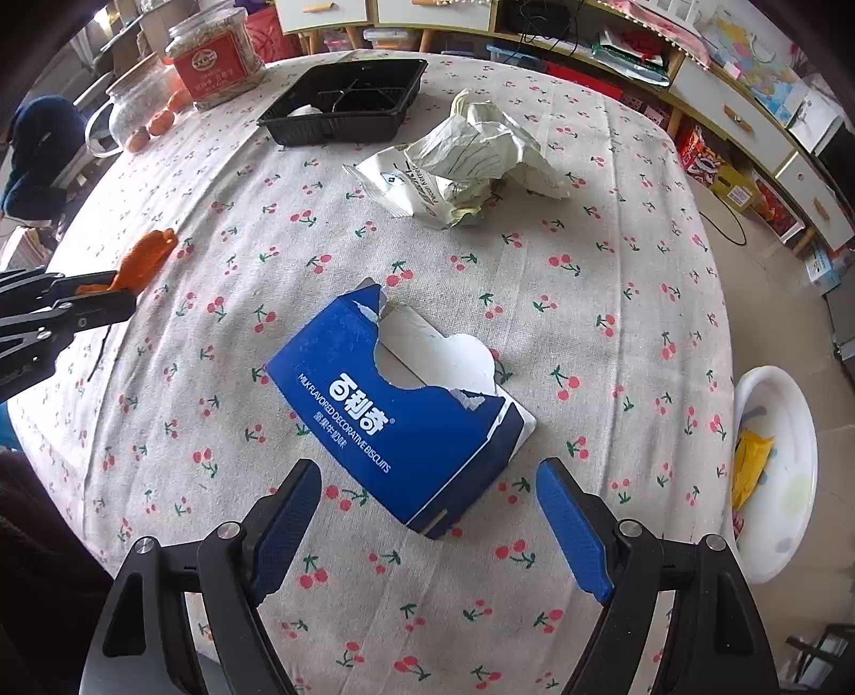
Query: How wide is the torn blue biscuit box at pixel x=405, y=404, so I know how far to open the claw? A rough figure will do.
Result: 10 cm
Query: Of the torn blue biscuit box at pixel x=405, y=404 and the paper wrapper at pixel x=402, y=177, which sits deeper in the scene?
Result: The paper wrapper
Query: how far away is the paper wrapper at pixel x=402, y=177 from the black plastic tray at pixel x=363, y=100
A rough figure will do.
Result: 12 cm
